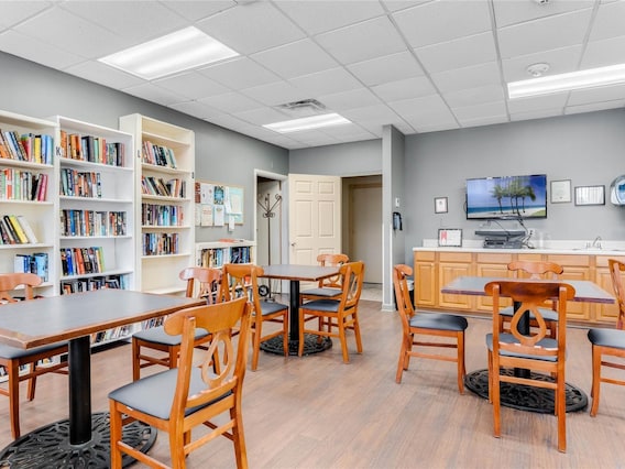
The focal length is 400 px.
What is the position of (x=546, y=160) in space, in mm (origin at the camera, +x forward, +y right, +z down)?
(5534, 3190, -1015)

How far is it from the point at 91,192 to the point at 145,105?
1.36 m

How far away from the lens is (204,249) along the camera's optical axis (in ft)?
16.9

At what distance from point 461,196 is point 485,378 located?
11.5ft

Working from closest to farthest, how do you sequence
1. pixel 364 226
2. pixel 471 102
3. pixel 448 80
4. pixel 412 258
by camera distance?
pixel 448 80
pixel 471 102
pixel 412 258
pixel 364 226

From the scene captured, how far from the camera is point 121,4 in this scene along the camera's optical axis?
2653mm

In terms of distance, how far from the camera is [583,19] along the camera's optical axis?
2.95 metres

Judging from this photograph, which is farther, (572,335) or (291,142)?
(291,142)

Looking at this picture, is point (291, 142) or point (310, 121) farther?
point (291, 142)

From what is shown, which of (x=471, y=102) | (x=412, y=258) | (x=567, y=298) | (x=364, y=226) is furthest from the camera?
(x=364, y=226)

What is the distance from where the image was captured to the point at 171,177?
15.8ft

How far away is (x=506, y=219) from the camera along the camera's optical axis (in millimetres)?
5762

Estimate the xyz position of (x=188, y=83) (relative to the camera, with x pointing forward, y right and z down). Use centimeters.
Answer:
(404, -128, -156)

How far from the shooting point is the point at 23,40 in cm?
308

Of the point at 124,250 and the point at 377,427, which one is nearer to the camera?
the point at 377,427

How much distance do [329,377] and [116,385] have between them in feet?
5.36

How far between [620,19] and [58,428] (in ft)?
15.1

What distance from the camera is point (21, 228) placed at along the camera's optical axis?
126 inches

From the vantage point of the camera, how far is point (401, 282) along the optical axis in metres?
3.09

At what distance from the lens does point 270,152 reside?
6.83m

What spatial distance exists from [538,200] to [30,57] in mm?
6034

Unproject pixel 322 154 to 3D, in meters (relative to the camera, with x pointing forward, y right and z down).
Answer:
(7.09, 0.18, -1.42)

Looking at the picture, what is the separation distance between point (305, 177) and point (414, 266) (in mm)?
2270
